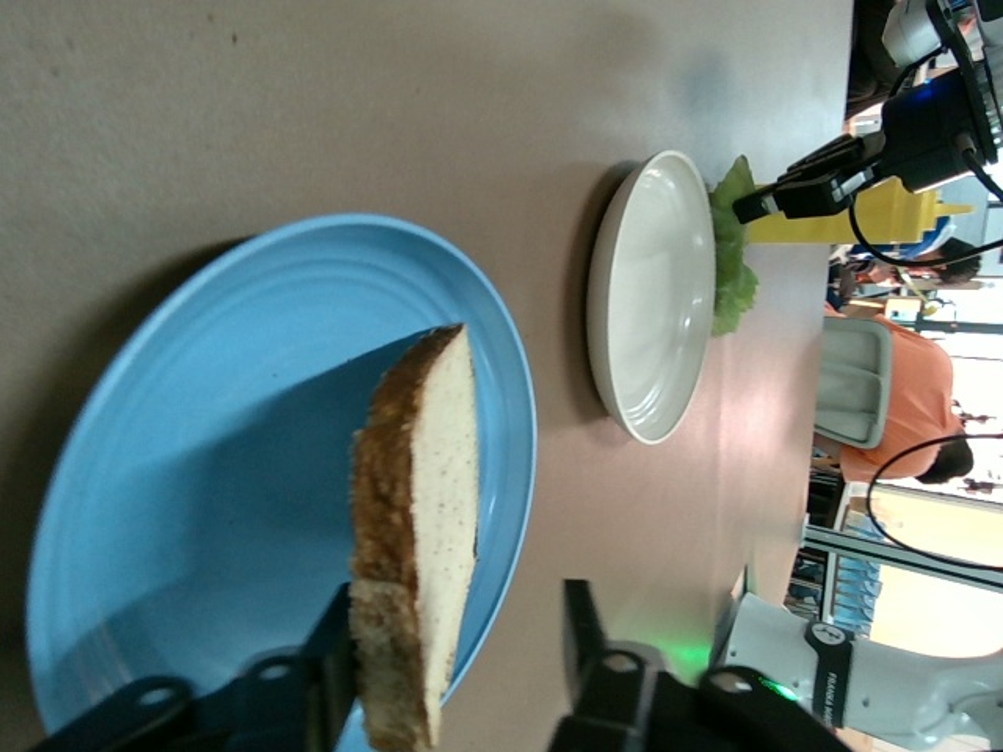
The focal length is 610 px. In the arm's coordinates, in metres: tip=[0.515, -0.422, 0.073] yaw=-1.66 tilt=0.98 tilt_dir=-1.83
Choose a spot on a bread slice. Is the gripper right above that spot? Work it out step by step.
Bread slice: at (416, 484)
Spot straight below the gripper: (453, 606)
Error right in the picture ≈ -0.024 m
Error up in the picture ≈ 0.046 m
Picture right, in the arm's axes = (cos(yaw), sin(yaw)) = (cos(-1.66), sin(-1.66)) = (-0.089, -0.996)
Picture up, in the arm's axes = (-sin(yaw), cos(yaw)) = (0.996, -0.089)
Move = error right * picture right + error up * picture up = -0.024 * (-0.089, -0.996) + 0.046 * (0.996, -0.089) = (0.048, 0.020) m
Target = tip + move = (0.515, -0.422) + (0.048, 0.020) = (0.563, -0.402) m
Length of the move = sqrt(0.048^2 + 0.020^2) = 0.052 m
Lined up (within 0.02 m)? 0.052 >= 0.02, so no
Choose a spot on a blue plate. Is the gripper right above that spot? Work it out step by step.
Blue plate: at (193, 544)
Spot straight below the gripper: (453, 606)
Error right in the picture ≈ -0.034 m
Error up in the picture ≈ 0.013 m
Picture right, in the arm's axes = (cos(yaw), sin(yaw)) = (cos(-1.66), sin(-1.66)) = (-0.089, -0.996)
Picture up, in the arm's axes = (-sin(yaw), cos(yaw)) = (0.996, -0.089)
Move = error right * picture right + error up * picture up = -0.034 * (-0.089, -0.996) + 0.013 * (0.996, -0.089) = (0.016, 0.033) m
Target = tip + move = (0.515, -0.422) + (0.016, 0.033) = (0.531, -0.389) m
Length of the move = sqrt(0.016^2 + 0.033^2) = 0.037 m
Lined up (within 0.02 m)? 0.037 >= 0.02, so no
